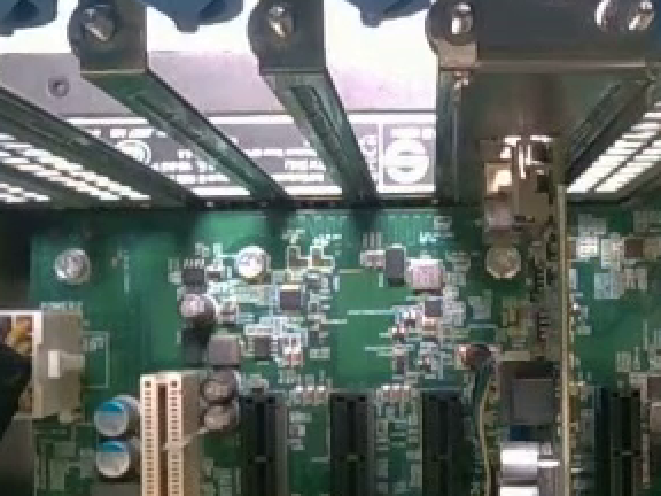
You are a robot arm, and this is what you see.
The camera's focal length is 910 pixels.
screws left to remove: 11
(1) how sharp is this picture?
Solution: a bit blurry and grainy
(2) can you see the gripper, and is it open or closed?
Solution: no gripper clearly visible
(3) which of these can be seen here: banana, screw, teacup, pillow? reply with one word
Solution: screw
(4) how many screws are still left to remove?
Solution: there are 11 screws left to remove.
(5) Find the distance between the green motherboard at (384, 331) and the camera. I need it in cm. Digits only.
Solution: 21.0
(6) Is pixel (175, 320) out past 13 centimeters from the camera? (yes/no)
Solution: Yes
